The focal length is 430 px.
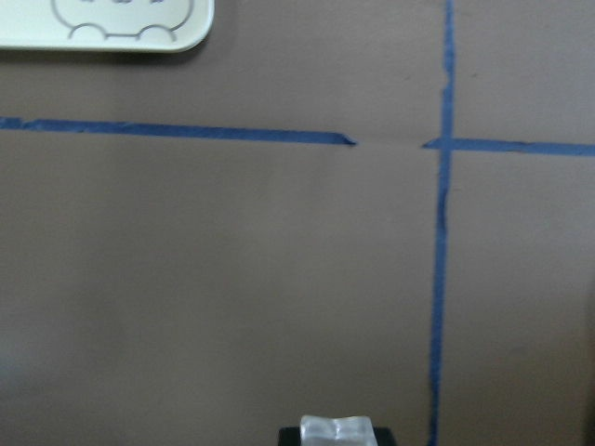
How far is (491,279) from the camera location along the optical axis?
360 millimetres

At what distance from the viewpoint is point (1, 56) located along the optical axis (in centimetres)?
34.8

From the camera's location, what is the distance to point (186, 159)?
1.158 feet

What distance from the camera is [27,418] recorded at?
14.09 inches

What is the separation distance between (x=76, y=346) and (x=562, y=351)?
409 millimetres

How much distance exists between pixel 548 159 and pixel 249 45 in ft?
0.87

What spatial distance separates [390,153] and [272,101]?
0.11 m

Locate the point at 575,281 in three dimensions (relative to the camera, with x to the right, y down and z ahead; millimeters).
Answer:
(234, 50, 361)

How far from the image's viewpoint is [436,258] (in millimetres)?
359

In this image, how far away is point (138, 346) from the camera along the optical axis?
1.173 feet

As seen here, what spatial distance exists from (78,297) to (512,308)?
1.189 feet

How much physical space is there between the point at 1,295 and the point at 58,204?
90mm

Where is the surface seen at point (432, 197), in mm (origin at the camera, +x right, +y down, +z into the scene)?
(111, -20, 357)

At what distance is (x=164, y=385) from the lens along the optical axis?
0.36m

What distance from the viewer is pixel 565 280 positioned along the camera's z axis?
1.185 feet

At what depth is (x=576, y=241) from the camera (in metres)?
0.36

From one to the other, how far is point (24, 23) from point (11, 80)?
0.05 meters

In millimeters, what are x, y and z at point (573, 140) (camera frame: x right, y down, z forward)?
(229, -67, 357)
